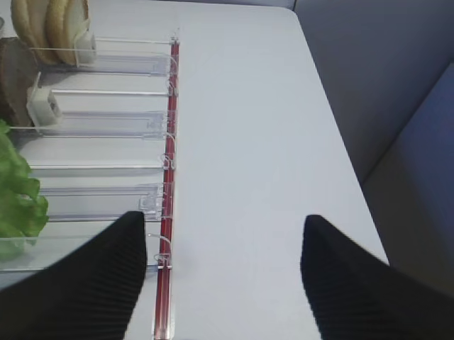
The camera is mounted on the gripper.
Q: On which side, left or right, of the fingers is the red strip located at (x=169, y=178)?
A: left
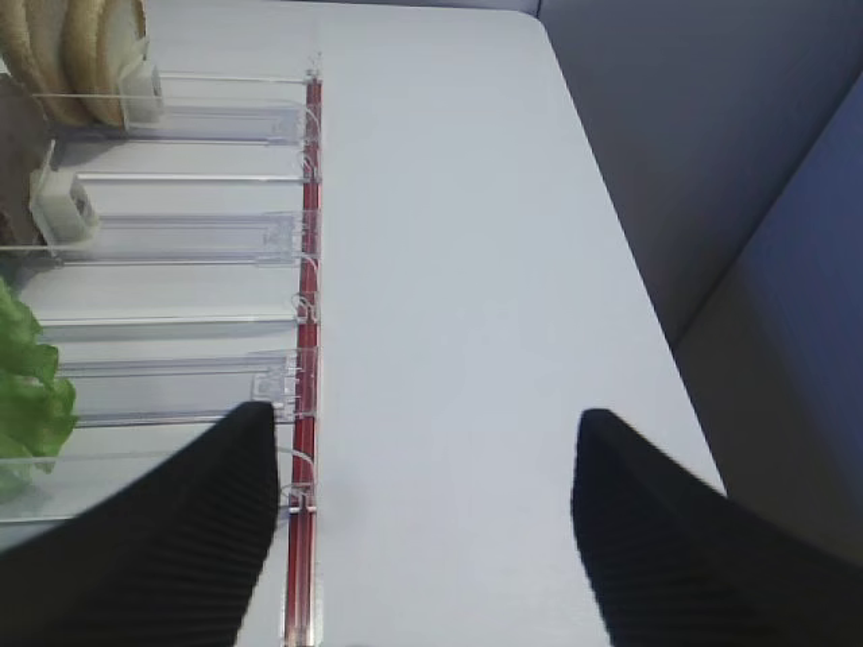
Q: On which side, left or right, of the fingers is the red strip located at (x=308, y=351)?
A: left
